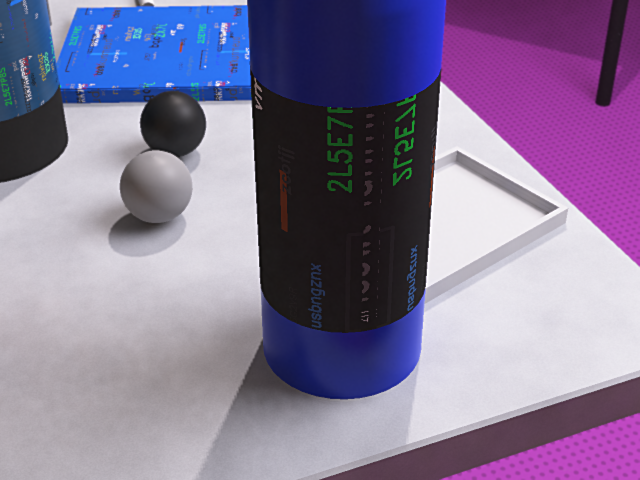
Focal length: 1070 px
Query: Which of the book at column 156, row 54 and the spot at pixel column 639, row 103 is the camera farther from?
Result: spot at pixel column 639, row 103
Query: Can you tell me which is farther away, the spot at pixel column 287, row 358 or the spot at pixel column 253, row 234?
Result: spot at pixel column 253, row 234
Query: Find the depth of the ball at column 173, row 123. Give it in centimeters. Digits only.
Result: 62
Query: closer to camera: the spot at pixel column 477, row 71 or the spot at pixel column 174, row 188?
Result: spot at pixel column 174, row 188
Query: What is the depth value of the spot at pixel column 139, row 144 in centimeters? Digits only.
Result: 66
